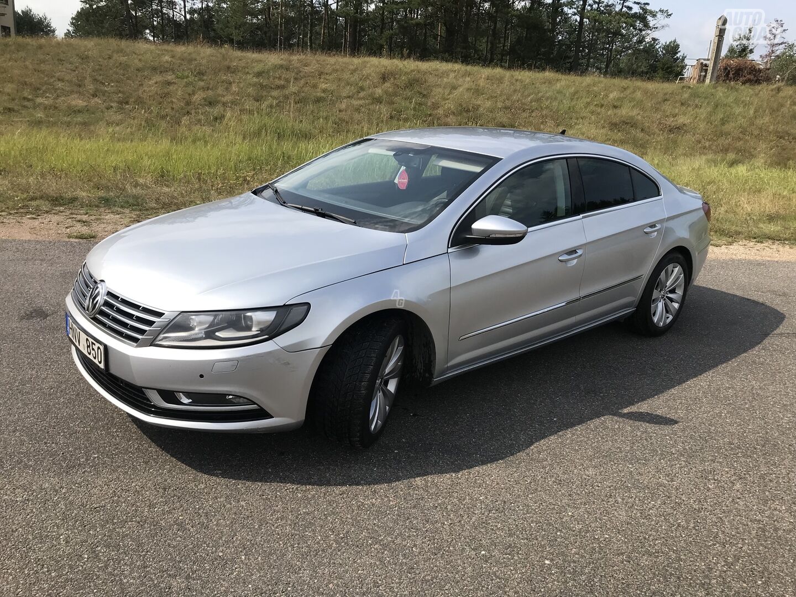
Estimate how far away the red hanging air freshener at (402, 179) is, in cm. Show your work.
Endpoints: (405, 166), (398, 189)
Actual span ≈ 14.6 cm
Apparent span = √((405 − 398)² + (189 − 166)²) = 24 px
Focal length ≈ 660 px
Depth = focal length × actual span ÷ apparent span = 660 × 14.6 ÷ 24 = 401.5 cm
